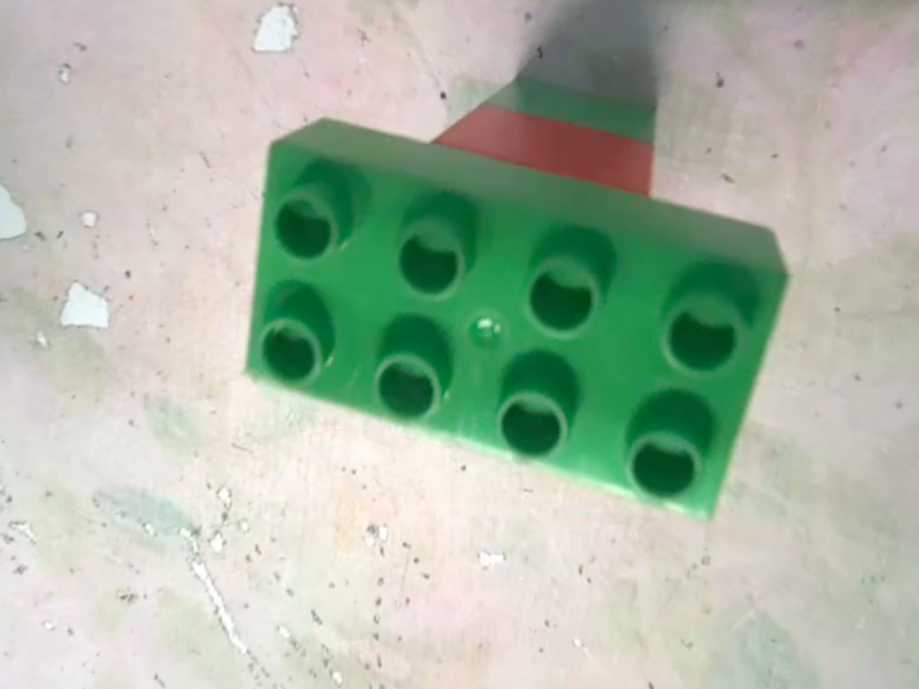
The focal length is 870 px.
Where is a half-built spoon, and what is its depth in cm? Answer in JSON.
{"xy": [513, 301], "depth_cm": 10.1}
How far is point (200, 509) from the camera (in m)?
0.253
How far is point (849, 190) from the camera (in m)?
0.180
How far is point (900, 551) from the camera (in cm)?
19.8
